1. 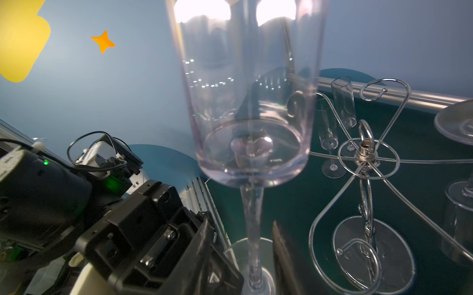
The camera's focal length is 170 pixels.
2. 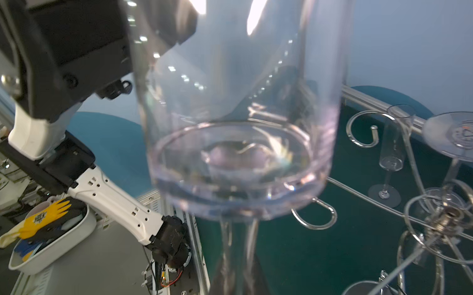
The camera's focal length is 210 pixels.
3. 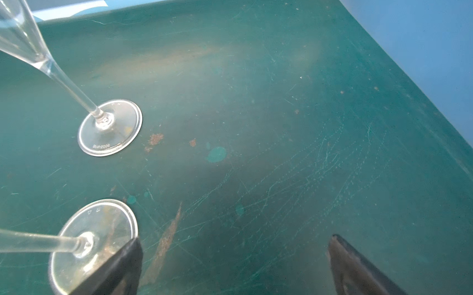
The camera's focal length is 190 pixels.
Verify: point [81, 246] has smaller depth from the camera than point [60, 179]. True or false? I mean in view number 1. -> True
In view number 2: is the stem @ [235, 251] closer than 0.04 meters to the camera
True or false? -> False
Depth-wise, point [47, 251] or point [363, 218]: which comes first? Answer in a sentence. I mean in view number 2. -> Between point [47, 251] and point [363, 218], the one more in the foreground is point [363, 218].
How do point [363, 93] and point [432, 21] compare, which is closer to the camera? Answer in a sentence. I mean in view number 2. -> In the comparison between point [363, 93] and point [432, 21], the closer to the camera is point [432, 21].
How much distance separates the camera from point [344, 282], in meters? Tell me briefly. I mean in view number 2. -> From the lens, point [344, 282] is about 0.451 meters away.
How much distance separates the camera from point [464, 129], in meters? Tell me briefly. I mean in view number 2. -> The range from the camera to point [464, 129] is 0.231 meters.
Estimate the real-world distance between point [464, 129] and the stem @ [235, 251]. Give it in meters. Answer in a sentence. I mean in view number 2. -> A string stretched from point [464, 129] to the stem @ [235, 251] would measure 0.287 meters.
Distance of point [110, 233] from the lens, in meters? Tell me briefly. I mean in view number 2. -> The scene depth at point [110, 233] is 0.721 meters.
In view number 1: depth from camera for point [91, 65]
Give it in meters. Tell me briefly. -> Looking through the camera, point [91, 65] is about 0.531 meters away.
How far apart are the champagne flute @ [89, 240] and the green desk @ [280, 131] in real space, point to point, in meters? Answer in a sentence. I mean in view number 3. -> Taking depth into account, the champagne flute @ [89, 240] and the green desk @ [280, 131] are 0.189 meters apart.
